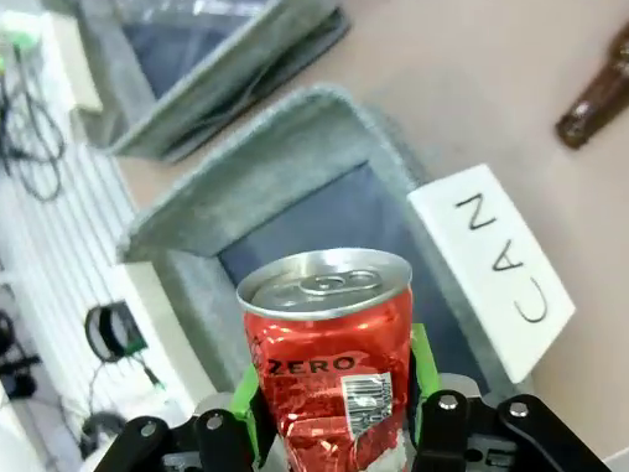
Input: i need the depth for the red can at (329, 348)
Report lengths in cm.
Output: 11.0
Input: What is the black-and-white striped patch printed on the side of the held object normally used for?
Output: Being scanned to identify the product
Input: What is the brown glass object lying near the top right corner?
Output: A bottle
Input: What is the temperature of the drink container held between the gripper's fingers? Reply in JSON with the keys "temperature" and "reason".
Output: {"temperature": null, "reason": "The photo can't show how warm or cold it is."}
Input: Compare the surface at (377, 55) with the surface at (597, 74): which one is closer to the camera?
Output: surface at (597, 74)
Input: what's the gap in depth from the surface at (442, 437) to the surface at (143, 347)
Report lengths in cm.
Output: 46.2
